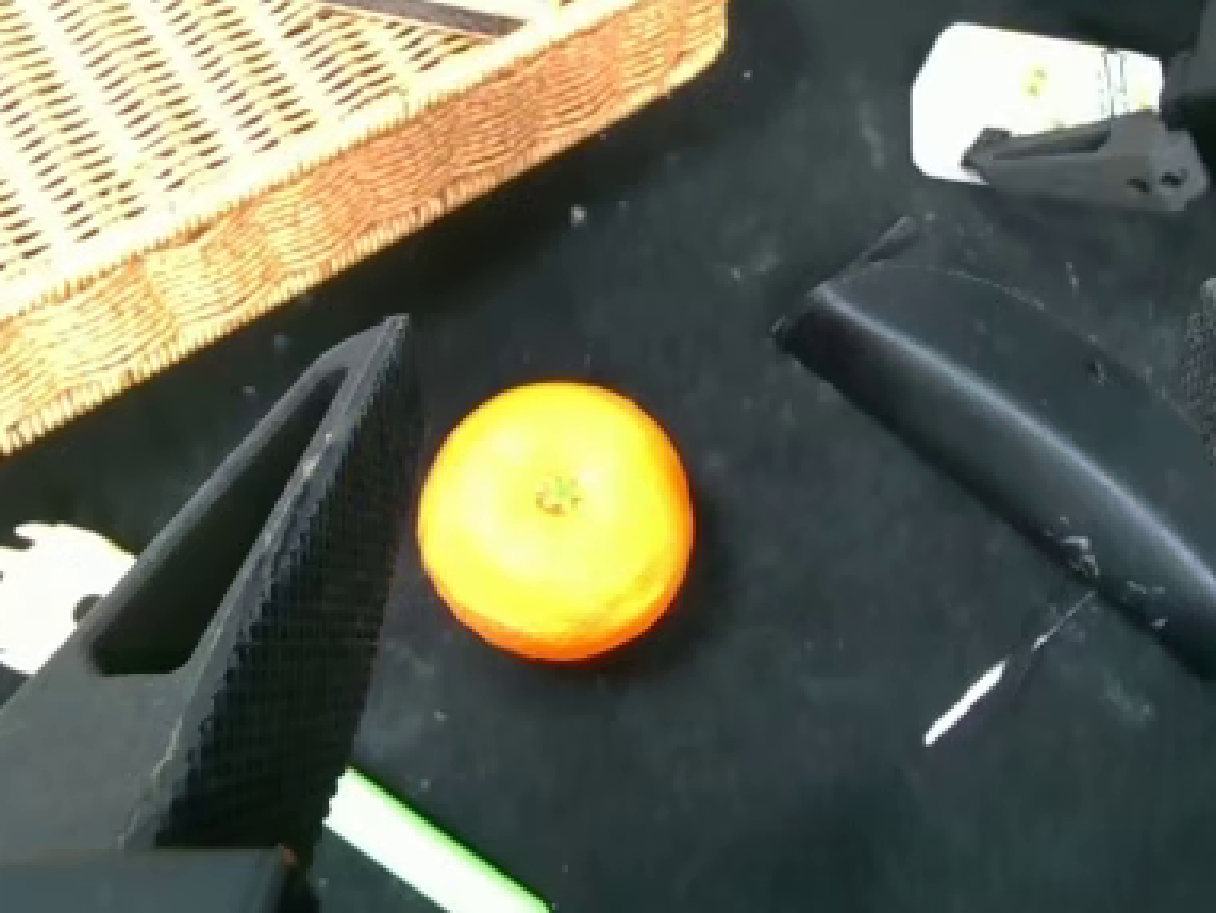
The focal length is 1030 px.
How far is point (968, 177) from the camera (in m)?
0.37
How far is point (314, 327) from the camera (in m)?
0.32
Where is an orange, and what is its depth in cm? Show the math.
Location: (553, 493)
Endpoints: (555, 384), (555, 659)
Apparent size = 659 - 384 = 275 px
Physical size ≈ 7.1 cm
Depth = focal length · physical size / apparent size = 1030 · 7.1 / 275 = 26.6 cm
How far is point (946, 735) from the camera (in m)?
0.31
